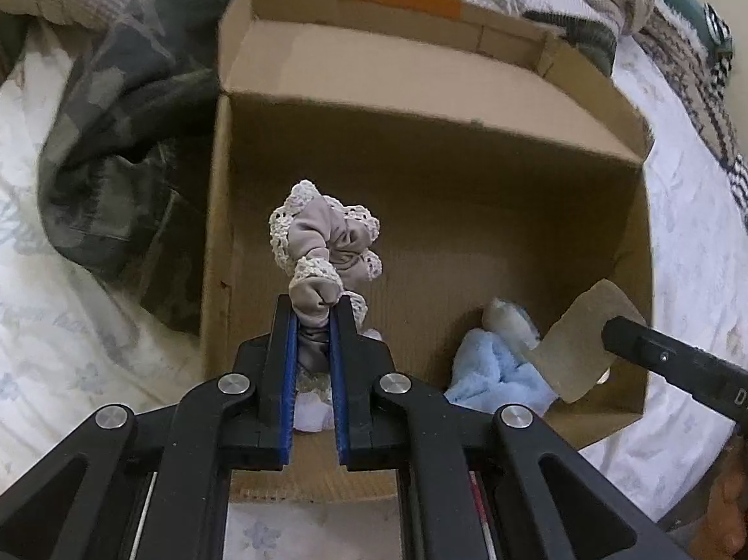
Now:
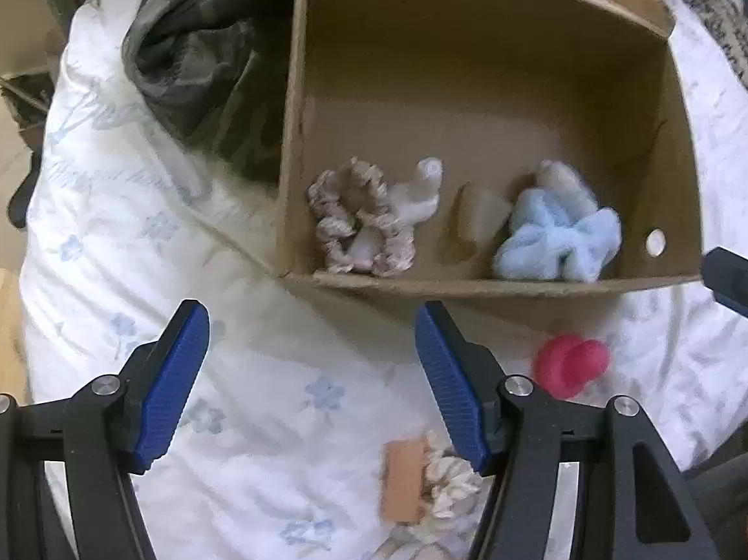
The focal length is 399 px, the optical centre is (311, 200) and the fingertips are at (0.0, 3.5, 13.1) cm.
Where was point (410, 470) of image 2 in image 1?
out of view
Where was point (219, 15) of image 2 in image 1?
[138, 137]
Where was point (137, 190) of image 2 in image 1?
[64, 336]
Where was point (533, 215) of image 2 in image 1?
[479, 363]
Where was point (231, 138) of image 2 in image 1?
[152, 295]
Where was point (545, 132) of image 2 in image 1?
[493, 261]
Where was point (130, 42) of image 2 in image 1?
[43, 174]
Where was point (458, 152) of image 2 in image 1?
[398, 292]
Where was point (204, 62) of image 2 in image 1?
[122, 202]
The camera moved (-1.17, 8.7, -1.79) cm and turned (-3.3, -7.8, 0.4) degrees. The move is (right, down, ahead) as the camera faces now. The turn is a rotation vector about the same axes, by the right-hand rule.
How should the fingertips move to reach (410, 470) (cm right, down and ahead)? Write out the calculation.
Same point in image 1: out of view, so can't triangulate
Estimated depth ≈ 18.5 cm
Right of the camera ≈ 5.6 cm
Down from the camera ≈ 15.4 cm
From the fingertips = (right, down, depth) − fingertips = (5.6, 15.4, 18.5) − (0.0, 3.5, 13.1) = (5.6, 11.9, 5.4) cm
Is that point where the fingertips would close? no
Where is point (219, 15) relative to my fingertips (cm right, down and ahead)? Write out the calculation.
Same point in image 1: (138, 137)
Lens distortion: too large to triangulate
Estimated depth ≈ 28.1 cm
Right of the camera ≈ -7.2 cm
Down from the camera ≈ -14.4 cm
From the fingertips = (right, down, depth) − fingertips = (-7.2, -14.4, 28.1) − (0.0, 3.5, 13.1) = (-7.2, -17.9, 15.0) cm
Is that point where the fingertips would close? no
